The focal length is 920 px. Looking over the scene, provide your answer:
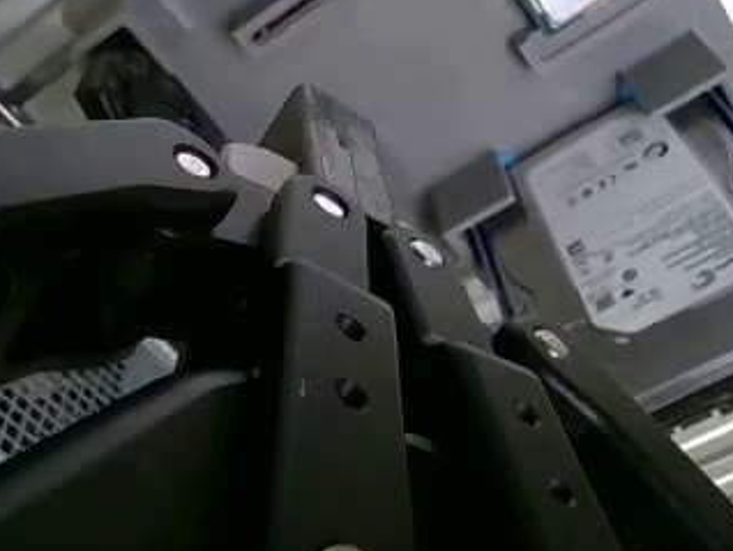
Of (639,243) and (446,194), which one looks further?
(446,194)

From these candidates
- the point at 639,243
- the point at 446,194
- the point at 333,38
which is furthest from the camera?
the point at 446,194

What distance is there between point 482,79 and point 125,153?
0.29 meters

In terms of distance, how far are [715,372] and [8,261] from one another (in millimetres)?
245

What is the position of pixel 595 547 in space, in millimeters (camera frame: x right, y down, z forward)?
(19, 23, 82)

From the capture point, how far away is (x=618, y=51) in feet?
1.23

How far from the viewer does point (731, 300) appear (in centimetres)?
29.6

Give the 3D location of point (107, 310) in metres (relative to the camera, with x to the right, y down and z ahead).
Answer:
(-0.030, 0.004, 0.103)

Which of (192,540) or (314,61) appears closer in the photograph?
(192,540)

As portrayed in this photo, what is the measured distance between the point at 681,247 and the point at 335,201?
0.22 metres

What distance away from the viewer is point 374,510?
74mm

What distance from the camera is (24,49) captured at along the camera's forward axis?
0.36 m

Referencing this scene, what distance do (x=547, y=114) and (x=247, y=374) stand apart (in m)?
0.32

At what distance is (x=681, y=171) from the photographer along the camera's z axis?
0.34 meters

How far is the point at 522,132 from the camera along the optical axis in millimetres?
394

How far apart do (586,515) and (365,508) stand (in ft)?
0.08

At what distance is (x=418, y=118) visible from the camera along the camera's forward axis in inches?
15.22

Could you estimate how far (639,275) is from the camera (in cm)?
32.3

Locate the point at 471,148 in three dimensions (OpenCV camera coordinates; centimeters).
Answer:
(4.5, -5.5, 39.7)

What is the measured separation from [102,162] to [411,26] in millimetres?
281

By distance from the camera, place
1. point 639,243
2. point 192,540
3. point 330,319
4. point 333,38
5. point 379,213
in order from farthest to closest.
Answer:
point 333,38, point 639,243, point 379,213, point 330,319, point 192,540

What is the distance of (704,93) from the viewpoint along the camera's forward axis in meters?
0.36

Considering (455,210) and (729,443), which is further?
(729,443)
